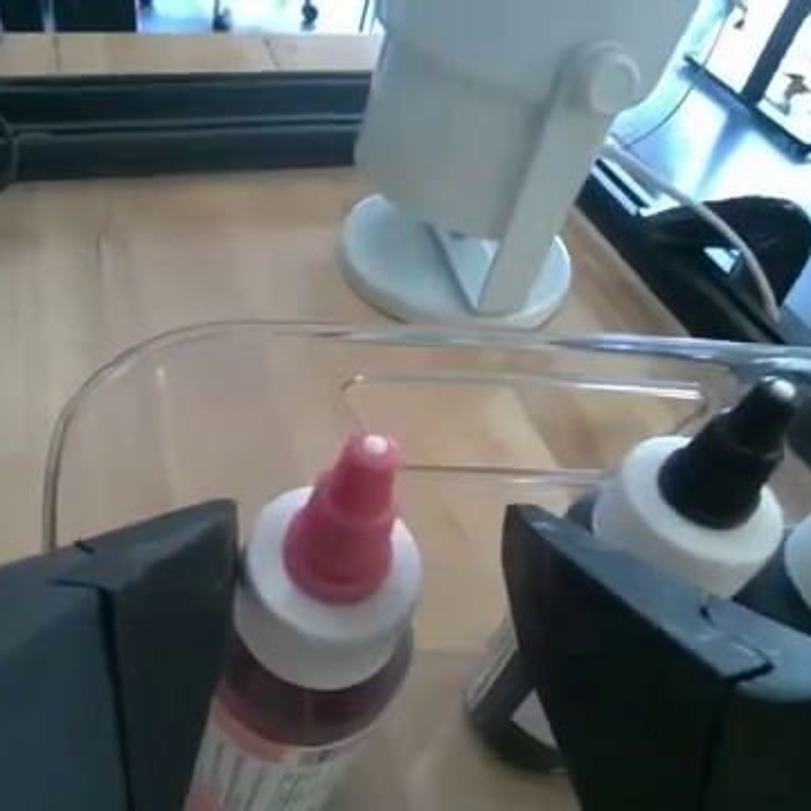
Operator: Compute the distance between the fingertips and the red-capped bottle at (x=332, y=598). Report lengths in metres.
Robot: 0.016 metres
